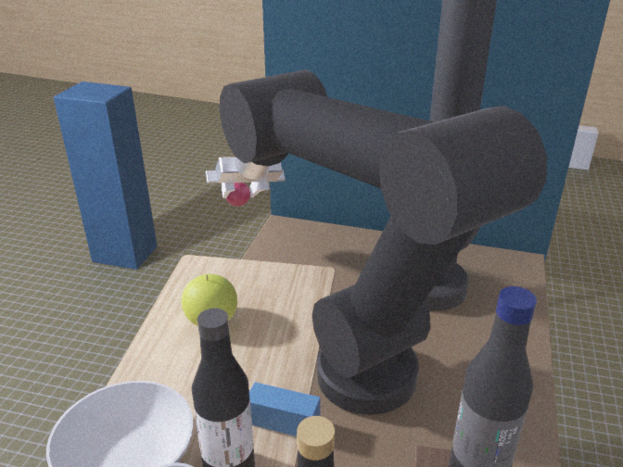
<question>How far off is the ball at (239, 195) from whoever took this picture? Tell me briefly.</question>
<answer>103.7 cm.</answer>
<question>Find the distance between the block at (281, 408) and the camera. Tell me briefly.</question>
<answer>The camera is 75.3 cm from the block at (281, 408).</answer>
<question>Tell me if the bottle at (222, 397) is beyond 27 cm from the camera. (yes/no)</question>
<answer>yes</answer>
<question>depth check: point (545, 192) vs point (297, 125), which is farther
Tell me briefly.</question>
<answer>Point (545, 192), I'd say.</answer>
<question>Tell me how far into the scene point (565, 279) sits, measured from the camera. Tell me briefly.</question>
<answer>About 233.6 cm from the camera.</answer>
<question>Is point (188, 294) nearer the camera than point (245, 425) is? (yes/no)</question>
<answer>no</answer>
